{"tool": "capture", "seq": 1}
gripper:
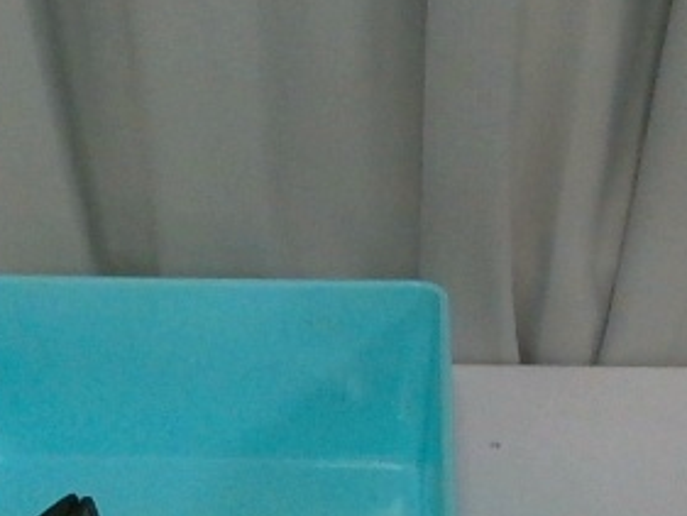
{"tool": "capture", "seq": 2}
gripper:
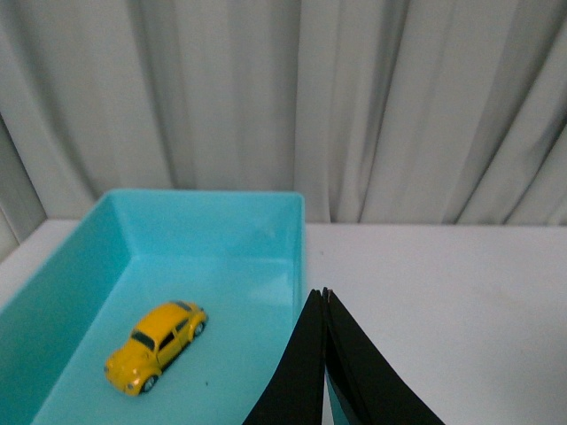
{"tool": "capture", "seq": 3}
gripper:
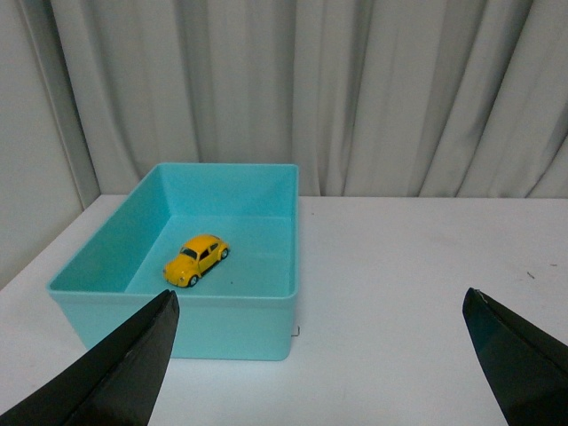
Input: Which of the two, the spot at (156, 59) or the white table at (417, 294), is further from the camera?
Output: the spot at (156, 59)
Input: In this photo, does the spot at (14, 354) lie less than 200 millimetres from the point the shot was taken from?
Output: no
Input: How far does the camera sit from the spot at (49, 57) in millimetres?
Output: roughly 546 millimetres
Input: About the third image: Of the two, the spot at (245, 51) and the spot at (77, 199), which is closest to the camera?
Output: the spot at (245, 51)
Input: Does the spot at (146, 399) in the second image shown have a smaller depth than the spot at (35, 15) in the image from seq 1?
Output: yes
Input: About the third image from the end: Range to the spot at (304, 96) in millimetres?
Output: roughly 468 millimetres
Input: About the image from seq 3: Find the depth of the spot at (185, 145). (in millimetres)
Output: roughly 614 millimetres
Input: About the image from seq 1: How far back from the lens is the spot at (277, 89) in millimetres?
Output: roughly 463 millimetres
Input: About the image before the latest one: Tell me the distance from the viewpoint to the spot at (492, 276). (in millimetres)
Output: roughly 465 millimetres
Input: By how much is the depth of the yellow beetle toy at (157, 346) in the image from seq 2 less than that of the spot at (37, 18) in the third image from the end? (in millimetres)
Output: 138 millimetres
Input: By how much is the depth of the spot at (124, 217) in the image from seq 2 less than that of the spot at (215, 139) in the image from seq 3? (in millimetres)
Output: 175 millimetres
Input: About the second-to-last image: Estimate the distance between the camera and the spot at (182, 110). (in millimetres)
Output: roughly 446 millimetres
